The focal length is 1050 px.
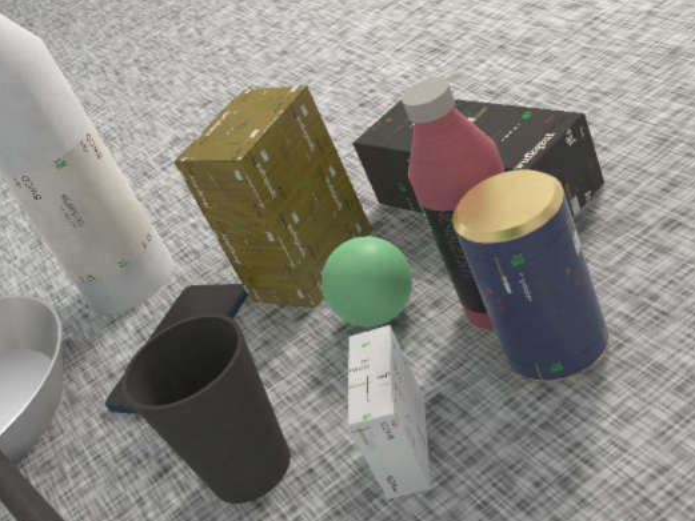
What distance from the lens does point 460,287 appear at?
0.709m

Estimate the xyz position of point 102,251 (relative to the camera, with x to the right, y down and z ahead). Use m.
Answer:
(-0.209, -0.008, 0.883)

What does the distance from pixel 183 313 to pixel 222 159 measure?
0.172 m

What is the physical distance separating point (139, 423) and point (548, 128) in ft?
1.227

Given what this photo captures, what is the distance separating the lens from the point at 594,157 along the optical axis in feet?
2.579

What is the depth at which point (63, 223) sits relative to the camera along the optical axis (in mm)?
863

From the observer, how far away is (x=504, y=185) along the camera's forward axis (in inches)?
24.70

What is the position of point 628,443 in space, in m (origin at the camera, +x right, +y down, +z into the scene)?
(0.159, 0.104, 0.603)

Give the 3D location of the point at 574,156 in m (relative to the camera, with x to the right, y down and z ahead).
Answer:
(0.164, -0.075, 0.769)

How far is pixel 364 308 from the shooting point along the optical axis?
733 millimetres

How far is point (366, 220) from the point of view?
0.862m

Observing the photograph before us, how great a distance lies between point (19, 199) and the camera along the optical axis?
862 millimetres

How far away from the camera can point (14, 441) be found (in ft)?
2.562

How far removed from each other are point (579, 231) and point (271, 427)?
0.272m

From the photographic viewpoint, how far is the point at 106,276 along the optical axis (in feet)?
2.940

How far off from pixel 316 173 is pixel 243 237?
7.5cm
